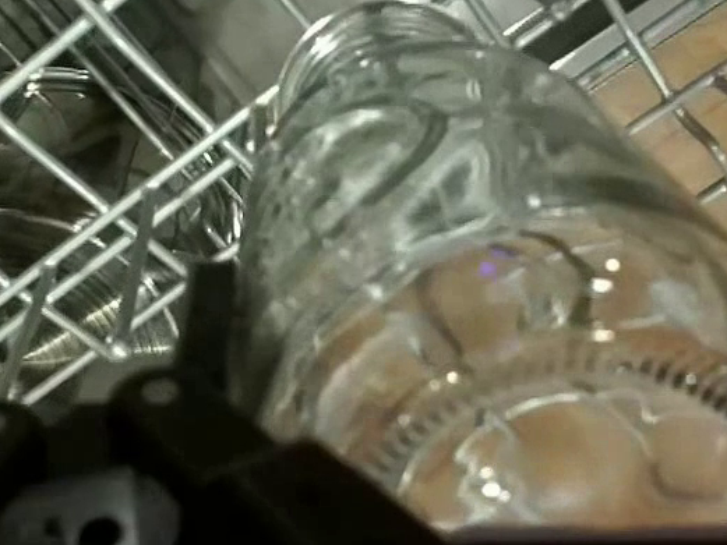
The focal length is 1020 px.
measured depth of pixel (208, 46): 719 millimetres
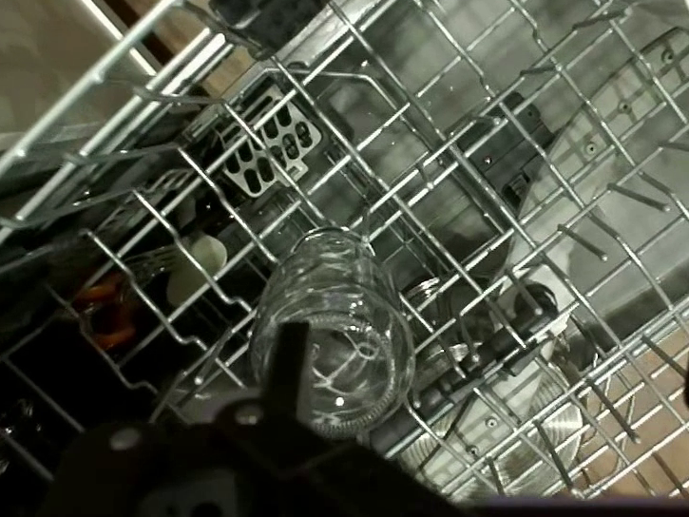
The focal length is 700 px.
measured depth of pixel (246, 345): 474 millimetres
